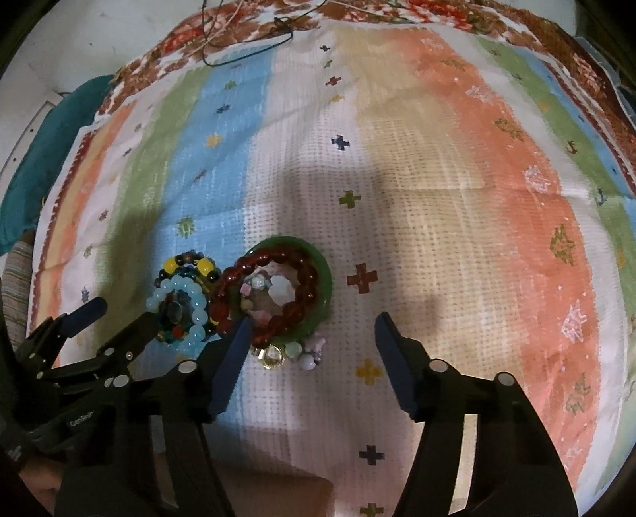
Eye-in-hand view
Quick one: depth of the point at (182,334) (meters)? 0.160 meters
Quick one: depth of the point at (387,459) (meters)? 0.111 meters
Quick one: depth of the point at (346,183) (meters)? 0.177 meters
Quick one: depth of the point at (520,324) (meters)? 0.124 meters
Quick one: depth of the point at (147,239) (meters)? 0.205 meters
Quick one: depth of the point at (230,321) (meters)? 0.154 meters
